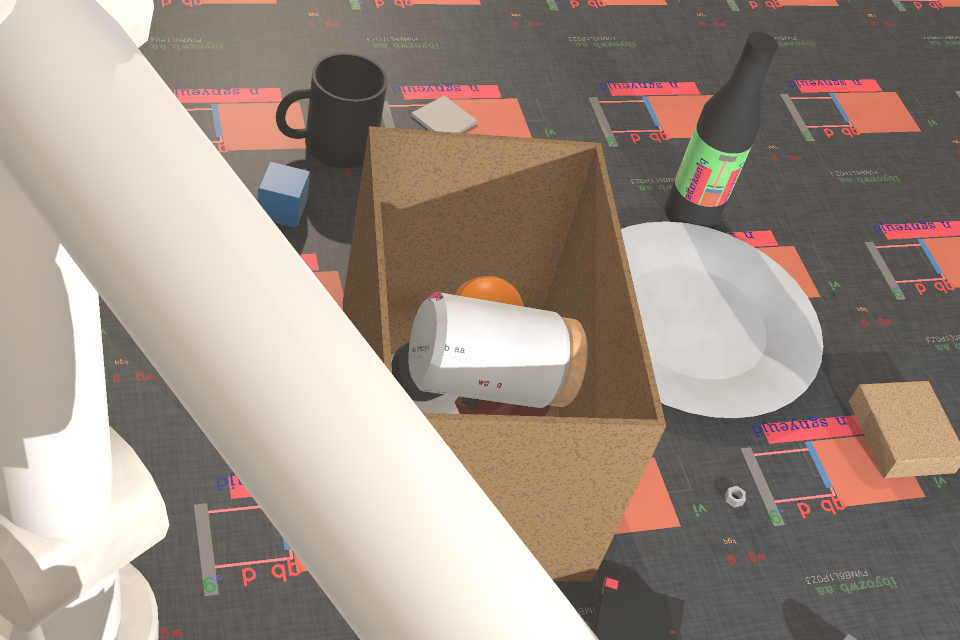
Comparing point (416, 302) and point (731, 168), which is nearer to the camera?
point (416, 302)

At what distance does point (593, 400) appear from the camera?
1.101 metres

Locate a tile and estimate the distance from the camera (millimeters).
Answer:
[444, 116], 1452 millimeters

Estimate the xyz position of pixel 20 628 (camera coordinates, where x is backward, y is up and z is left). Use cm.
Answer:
(-84.4, -19.8, 29.5)

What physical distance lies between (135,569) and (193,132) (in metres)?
0.549

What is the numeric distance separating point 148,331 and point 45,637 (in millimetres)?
469

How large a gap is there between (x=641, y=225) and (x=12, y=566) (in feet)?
2.554

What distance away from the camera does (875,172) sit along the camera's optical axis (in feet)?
5.025

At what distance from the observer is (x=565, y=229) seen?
120.1 cm

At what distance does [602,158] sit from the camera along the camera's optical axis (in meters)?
1.119

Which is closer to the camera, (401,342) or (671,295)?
(401,342)

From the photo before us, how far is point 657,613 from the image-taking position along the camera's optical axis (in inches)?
41.72

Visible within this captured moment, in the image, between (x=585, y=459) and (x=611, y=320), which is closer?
(x=585, y=459)

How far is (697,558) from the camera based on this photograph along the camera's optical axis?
1.135m

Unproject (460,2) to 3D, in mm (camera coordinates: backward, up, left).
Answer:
(-1605, 387, 24)

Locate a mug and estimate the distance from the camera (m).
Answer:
(336, 116), 1.325 m

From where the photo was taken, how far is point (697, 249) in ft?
4.513

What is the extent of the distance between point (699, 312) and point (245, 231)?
862 mm

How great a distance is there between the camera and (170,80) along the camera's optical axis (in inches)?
55.81
